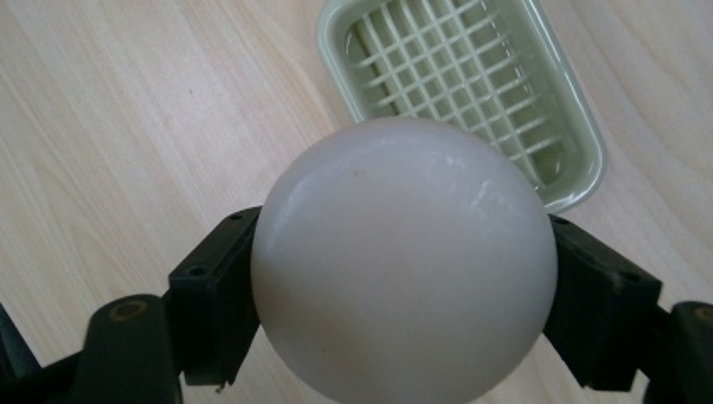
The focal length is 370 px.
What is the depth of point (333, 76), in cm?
15.1
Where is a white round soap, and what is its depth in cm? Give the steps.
Position in the image: (404, 255)
Edge pixels: (253, 260), (555, 260)
Span in pixels = 555 - 253 = 302 px
True span ~ 6.4 cm
Depth = focal length * true span / span in pixels = 370 * 6.4 / 302 = 7.8 cm
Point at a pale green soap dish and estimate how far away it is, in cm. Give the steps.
Position in the image: (456, 63)
Edge pixels: (347, 106), (586, 106)
Span in pixels = 586 - 347 = 239 px
True span ~ 9.4 cm
Depth = focal length * true span / span in pixels = 370 * 9.4 / 239 = 14.6 cm
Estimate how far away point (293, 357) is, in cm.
8.1
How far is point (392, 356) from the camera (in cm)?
7.6
